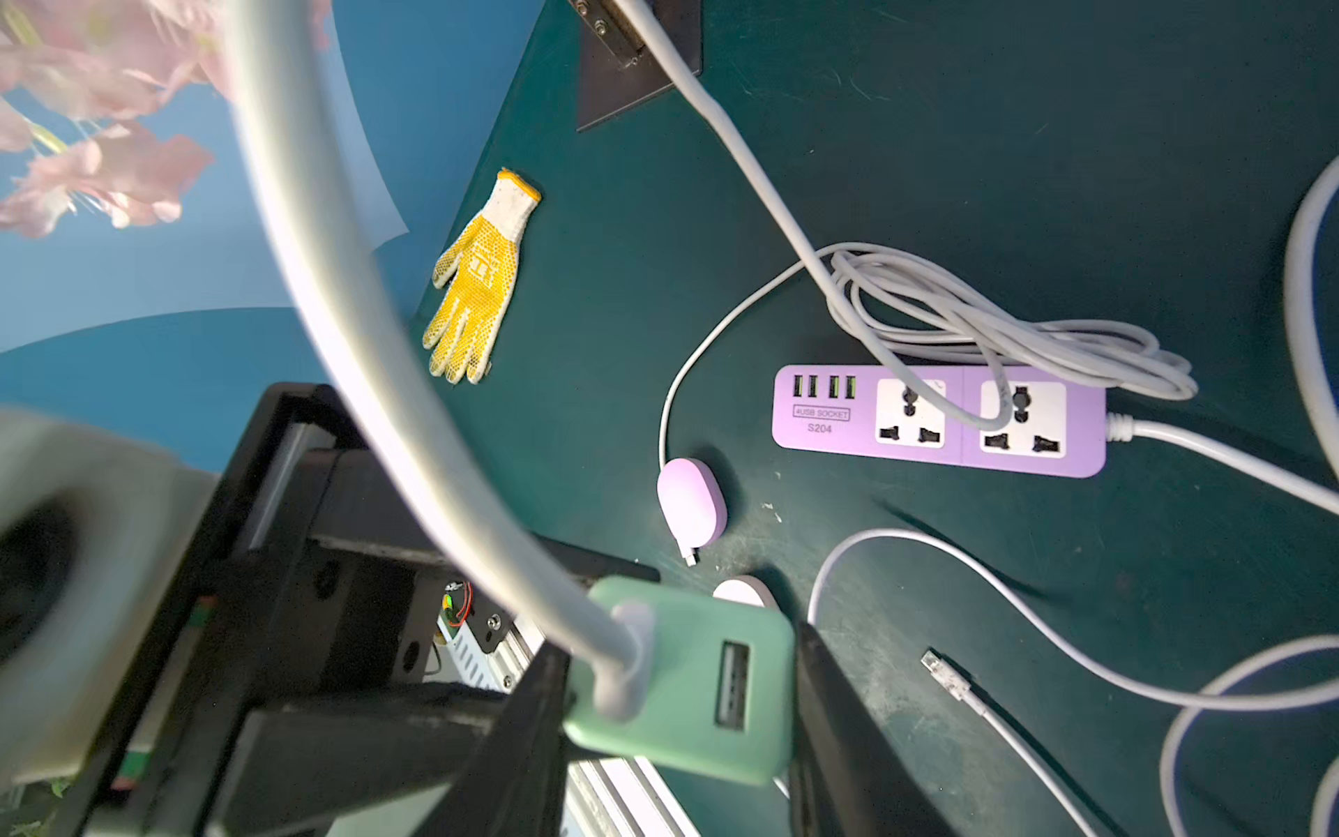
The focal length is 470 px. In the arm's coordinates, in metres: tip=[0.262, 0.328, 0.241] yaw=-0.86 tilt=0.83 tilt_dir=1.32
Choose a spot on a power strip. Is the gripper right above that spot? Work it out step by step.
Power strip: pixel (936, 420)
Where the gripper would land: (672, 659)
Gap right in the picture ≈ 0.040 m
Gap up in the picture ≈ 0.065 m
Picture right, in the arm's axes = (cos(yaw), sin(yaw)) = (cos(-0.86), sin(-0.86)) = (0.652, -0.758)
Picture up, in the arm's axes = (-sin(yaw), cos(yaw)) = (0.758, 0.652)
Move = gap right × picture right + gap up × picture up = 0.040 × (0.652, -0.758) + 0.065 × (0.758, 0.652) = (0.075, 0.012) m
New position = tip + move = (0.262, 0.328) + (0.075, 0.012) = (0.337, 0.340) m
Distance to move = √(0.075² + 0.012²) = 0.076 m
Lined up (within 0.02 m)? 0.076 ≥ 0.02, so no
